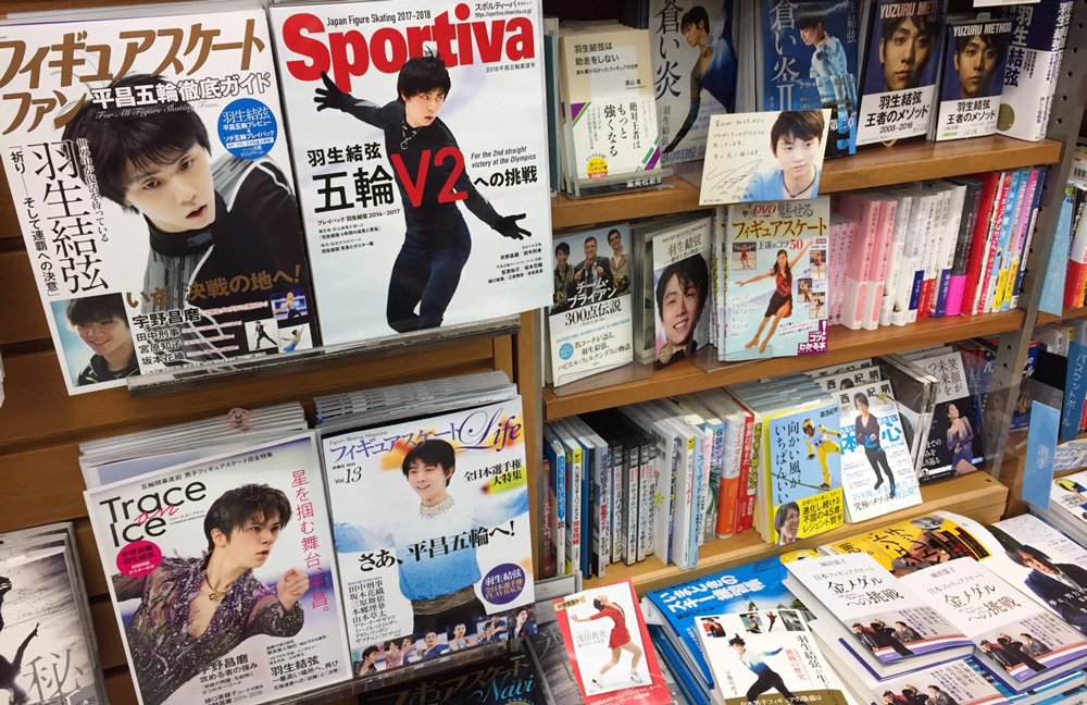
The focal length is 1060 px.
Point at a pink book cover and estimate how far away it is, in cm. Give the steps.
Location: (859, 256)
Endpoints: (853, 330), (862, 196)
Size in the image = sqrt((862 - 853)^2 + (330 - 196)^2) = 134 px
True size: about 19.3 cm
Depth = focal length * true size / size in the image = 1060 * 19.3 / 134 = 152.7 cm
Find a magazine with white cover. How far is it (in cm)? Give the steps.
Location: (432, 532)
Endpoints: (410, 660), (453, 412)
Size in the image = sqrt((453 - 410)^2 + (660 - 412)^2) = 252 px
True size: about 28.5 cm
Depth = focal length * true size / size in the image = 1060 * 28.5 / 252 = 119.9 cm
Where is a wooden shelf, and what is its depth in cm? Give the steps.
Location: (834, 178)
Endpoints: (551, 213), (1060, 144)
Size in the image = sqrt((1060 - 551)^2 + (213 - 144)^2) = 514 px
True size: about 67.9 cm
Depth = focal length * true size / size in the image = 1060 * 67.9 / 514 = 140.0 cm
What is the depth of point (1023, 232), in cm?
157.8
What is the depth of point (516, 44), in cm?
105.3
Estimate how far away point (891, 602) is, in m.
1.46
